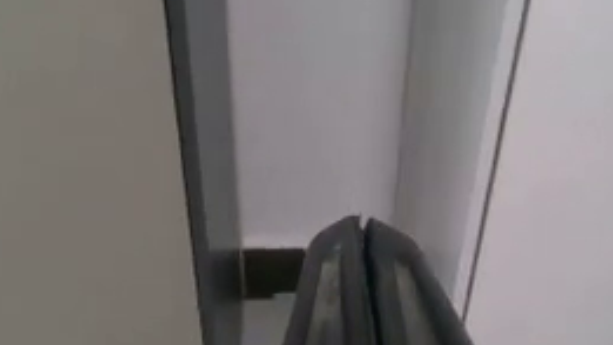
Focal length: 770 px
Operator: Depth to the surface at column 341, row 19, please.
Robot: 554 millimeters
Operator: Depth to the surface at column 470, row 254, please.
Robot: 410 millimeters
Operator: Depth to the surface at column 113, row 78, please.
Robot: 346 millimeters
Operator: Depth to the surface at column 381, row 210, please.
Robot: 640 millimeters
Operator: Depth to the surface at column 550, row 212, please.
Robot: 394 millimeters
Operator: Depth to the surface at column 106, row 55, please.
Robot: 340 millimeters
